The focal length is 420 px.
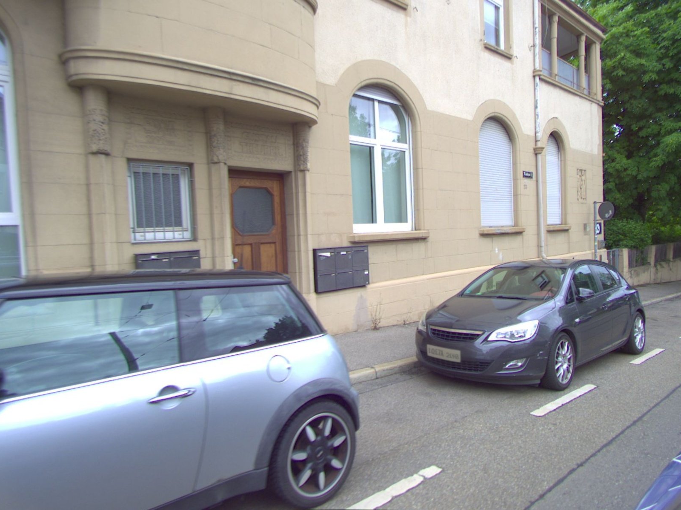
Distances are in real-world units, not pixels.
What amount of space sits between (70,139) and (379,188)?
16.5 ft

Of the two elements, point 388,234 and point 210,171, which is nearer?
point 210,171

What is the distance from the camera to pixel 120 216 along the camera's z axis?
4998 mm

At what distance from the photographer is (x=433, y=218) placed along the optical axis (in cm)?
871

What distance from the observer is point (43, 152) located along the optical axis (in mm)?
4505

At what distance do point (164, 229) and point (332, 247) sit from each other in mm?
2543

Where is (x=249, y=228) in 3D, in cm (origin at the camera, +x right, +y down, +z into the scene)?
(-137, -39, 639)

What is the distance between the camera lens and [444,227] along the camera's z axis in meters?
8.95

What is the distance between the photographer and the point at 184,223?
5685mm

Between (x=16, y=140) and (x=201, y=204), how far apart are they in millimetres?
2006

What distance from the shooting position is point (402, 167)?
8.77m

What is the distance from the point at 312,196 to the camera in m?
6.73

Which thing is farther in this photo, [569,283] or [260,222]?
[260,222]

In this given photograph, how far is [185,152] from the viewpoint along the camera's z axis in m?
5.46

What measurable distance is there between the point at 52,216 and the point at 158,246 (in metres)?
1.13

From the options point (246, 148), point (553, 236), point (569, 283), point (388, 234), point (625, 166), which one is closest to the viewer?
point (569, 283)

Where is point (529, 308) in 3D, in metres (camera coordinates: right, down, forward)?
(2.14, 0.58, 4.76)

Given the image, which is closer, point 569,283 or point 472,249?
point 569,283

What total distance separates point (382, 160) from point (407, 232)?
151cm

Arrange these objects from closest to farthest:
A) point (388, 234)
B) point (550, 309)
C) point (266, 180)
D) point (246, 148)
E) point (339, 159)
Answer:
point (550, 309)
point (246, 148)
point (266, 180)
point (339, 159)
point (388, 234)

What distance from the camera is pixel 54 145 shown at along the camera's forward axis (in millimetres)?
4573

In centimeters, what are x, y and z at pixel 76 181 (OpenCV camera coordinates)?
(-291, -79, 471)

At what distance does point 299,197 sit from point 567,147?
400 inches
